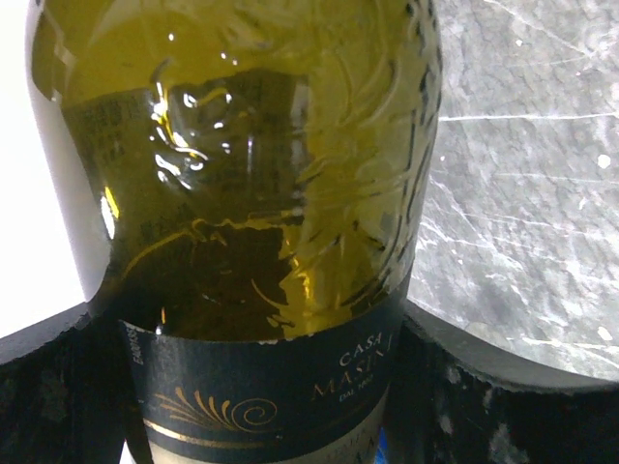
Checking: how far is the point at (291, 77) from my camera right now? Around 6.6 centimetres
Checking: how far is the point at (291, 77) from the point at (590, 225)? Around 28.1 centimetres
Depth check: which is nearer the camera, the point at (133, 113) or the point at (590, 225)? The point at (133, 113)
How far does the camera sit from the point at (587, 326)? Around 29.5 centimetres
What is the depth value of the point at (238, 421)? Around 7.6 centimetres
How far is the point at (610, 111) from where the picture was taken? Around 25.6 centimetres
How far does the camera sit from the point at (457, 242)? Around 38.3 centimetres
